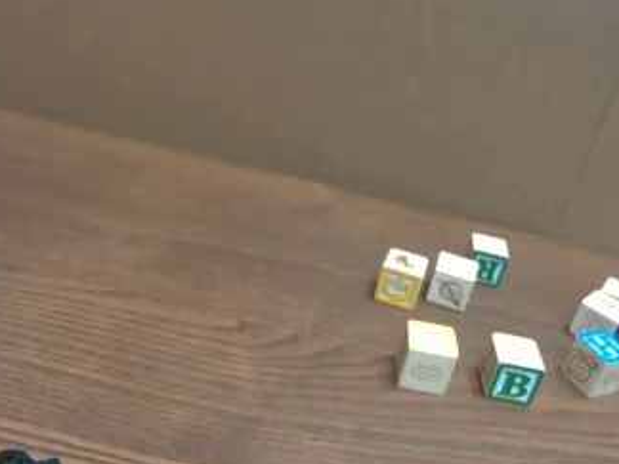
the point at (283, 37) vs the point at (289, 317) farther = point at (283, 37)
